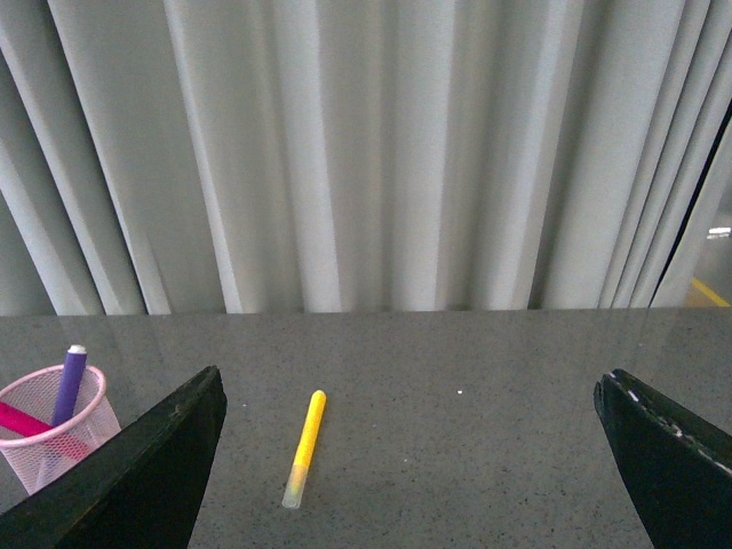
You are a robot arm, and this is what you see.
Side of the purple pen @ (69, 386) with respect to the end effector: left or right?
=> Left
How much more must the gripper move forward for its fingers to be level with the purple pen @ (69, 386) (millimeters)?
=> Approx. 220 millimetres
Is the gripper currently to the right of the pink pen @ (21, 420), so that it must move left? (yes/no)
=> Yes
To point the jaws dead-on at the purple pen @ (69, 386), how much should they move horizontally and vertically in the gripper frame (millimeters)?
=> 270 millimetres left, then 210 millimetres down
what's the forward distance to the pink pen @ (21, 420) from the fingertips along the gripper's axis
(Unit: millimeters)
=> Approx. 179 millimetres
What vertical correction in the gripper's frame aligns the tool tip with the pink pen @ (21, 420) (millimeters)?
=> 208 millimetres down
